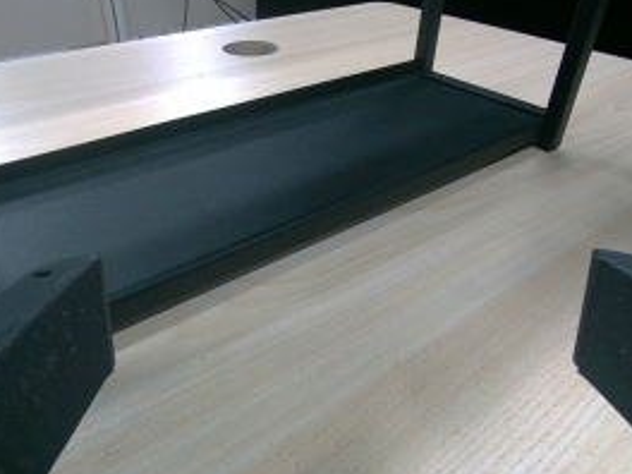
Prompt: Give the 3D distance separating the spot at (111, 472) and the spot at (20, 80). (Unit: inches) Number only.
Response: 12.2

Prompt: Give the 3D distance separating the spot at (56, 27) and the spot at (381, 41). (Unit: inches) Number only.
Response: 47.7

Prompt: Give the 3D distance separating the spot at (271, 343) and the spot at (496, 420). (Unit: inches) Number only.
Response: 2.6

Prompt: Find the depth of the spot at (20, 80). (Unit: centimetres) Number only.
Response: 34.0

